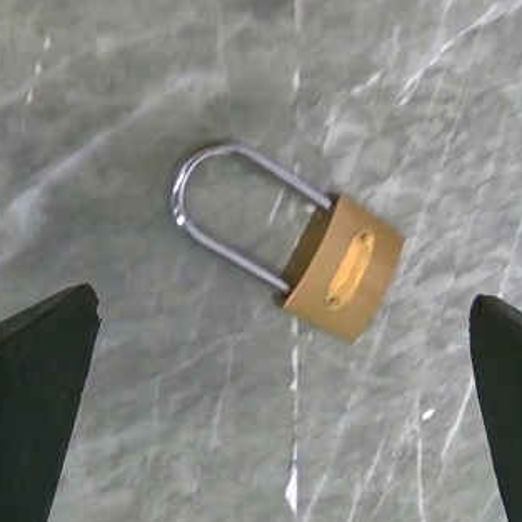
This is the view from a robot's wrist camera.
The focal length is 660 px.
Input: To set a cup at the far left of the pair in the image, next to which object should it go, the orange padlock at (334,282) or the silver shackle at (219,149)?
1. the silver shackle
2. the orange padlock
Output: 1
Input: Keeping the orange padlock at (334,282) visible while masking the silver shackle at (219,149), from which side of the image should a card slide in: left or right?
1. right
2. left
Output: 2
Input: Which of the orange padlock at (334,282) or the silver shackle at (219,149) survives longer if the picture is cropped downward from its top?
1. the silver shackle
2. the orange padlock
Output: 2
